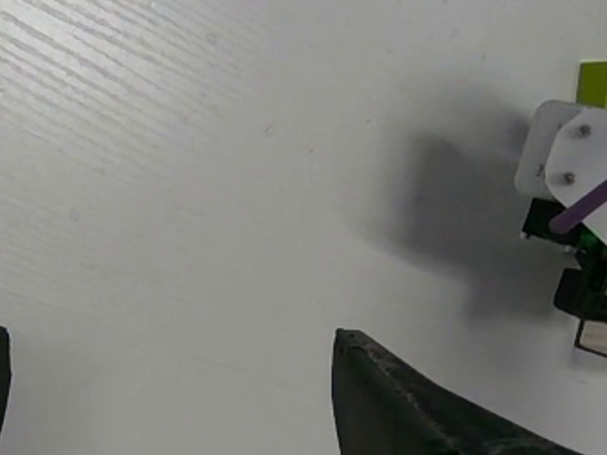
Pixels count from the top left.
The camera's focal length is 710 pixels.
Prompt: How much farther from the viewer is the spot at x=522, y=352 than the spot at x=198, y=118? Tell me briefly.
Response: 15.1 cm behind.

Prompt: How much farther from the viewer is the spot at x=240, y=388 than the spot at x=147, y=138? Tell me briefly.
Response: 4.5 cm behind.

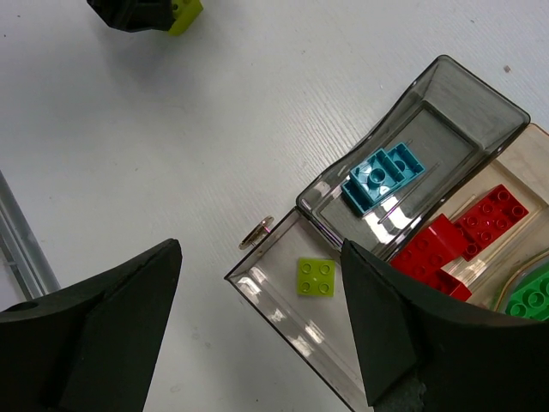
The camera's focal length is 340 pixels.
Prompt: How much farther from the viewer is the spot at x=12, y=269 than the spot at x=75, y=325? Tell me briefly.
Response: 28.2 cm behind.

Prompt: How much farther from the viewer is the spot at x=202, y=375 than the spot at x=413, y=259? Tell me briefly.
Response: 4.5 cm behind.

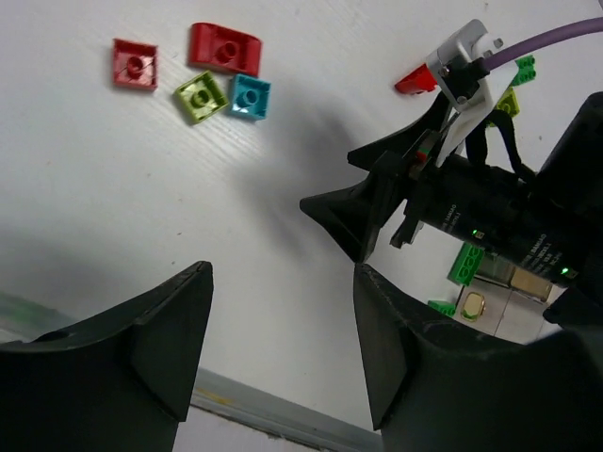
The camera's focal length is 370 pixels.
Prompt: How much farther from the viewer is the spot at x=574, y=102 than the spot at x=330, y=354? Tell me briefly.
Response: 11.9 cm behind.

